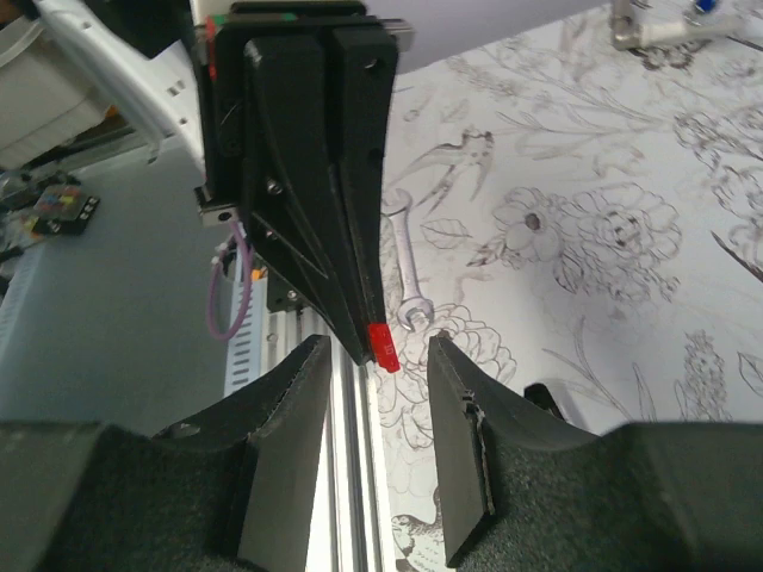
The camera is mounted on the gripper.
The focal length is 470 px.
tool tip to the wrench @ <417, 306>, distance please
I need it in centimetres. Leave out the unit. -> 32
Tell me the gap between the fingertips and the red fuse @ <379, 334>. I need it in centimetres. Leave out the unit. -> 4
